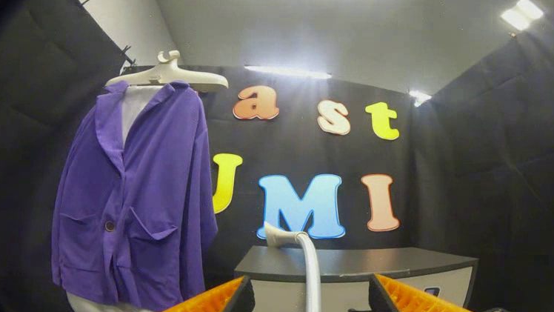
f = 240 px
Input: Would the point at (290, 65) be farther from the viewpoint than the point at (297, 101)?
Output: Yes.
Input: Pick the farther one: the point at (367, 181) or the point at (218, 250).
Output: The point at (367, 181).
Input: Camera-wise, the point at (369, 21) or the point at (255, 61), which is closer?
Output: The point at (369, 21).
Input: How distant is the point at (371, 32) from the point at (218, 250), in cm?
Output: 278 cm.
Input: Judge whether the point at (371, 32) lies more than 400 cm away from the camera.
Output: No.
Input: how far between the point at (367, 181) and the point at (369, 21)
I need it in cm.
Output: 220 cm.
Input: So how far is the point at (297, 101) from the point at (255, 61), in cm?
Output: 229 cm.
